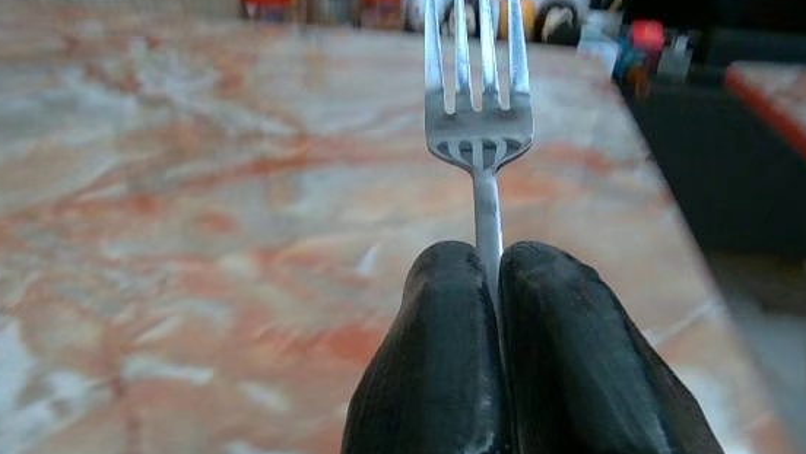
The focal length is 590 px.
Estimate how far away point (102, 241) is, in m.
0.303
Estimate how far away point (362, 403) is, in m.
0.067
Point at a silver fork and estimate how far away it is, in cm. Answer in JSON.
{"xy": [476, 140], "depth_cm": 12.8}
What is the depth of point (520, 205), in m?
0.347
